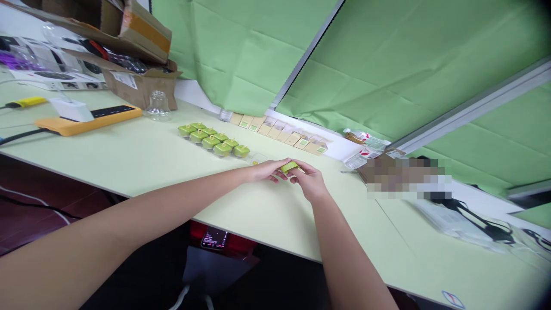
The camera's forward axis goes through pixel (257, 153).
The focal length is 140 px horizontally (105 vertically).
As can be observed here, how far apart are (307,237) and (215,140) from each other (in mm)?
401

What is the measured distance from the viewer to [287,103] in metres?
0.70

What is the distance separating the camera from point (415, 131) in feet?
2.26

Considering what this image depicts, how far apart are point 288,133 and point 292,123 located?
0.07 m

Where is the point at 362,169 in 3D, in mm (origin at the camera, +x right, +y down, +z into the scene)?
(534, 105, 688)

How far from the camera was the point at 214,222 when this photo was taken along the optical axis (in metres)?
0.26

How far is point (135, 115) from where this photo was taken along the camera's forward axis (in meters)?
0.43

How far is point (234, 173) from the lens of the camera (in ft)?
0.98

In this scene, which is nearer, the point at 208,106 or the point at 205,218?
the point at 205,218

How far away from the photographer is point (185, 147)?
0.41 m

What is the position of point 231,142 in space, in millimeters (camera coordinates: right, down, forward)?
(-85, -48, 448)

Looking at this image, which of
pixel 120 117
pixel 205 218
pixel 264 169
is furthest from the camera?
pixel 120 117

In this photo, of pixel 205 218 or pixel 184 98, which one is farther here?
pixel 184 98

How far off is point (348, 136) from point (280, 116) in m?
0.36

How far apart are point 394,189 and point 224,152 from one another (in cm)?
80.4

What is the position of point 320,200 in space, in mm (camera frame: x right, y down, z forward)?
(139, 136, 298)

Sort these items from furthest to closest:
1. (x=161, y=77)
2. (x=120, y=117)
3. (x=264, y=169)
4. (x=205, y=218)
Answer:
(x=161, y=77), (x=120, y=117), (x=264, y=169), (x=205, y=218)

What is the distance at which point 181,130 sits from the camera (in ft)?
1.38

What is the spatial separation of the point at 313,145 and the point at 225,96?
0.51m

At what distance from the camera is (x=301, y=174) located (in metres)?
0.33

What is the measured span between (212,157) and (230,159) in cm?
5.7

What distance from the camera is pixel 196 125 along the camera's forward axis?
453 mm

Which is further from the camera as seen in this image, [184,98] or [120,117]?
[184,98]
